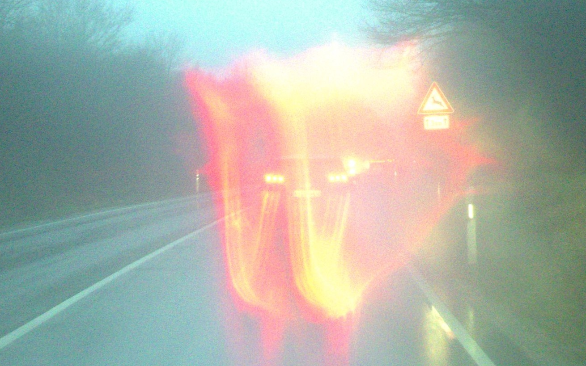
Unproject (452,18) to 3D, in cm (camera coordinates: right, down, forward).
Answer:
(365, -375, 3510)

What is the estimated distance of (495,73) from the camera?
35164 millimetres

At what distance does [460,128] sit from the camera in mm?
35318

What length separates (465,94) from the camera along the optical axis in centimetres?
3527

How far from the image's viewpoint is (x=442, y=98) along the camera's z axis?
116 ft

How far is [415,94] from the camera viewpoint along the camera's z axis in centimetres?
3539

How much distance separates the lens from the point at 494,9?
3505cm

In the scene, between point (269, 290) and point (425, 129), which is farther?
point (425, 129)

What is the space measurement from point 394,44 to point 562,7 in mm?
3902

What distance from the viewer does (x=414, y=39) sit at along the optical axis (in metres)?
35.3

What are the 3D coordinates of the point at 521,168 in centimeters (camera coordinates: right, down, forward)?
(524, -33, 3516)

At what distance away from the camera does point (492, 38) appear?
115 ft

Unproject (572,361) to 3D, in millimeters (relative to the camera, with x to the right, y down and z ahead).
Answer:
(2112, 1344, 11552)

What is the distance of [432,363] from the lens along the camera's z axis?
1392 inches

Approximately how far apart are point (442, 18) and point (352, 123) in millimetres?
3158

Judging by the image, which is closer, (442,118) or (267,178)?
(267,178)

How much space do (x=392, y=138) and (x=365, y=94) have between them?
1.18m

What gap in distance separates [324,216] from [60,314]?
12.0 metres

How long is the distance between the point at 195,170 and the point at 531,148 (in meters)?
37.5

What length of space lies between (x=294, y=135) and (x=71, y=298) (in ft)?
35.9

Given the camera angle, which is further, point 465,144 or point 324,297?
point 465,144
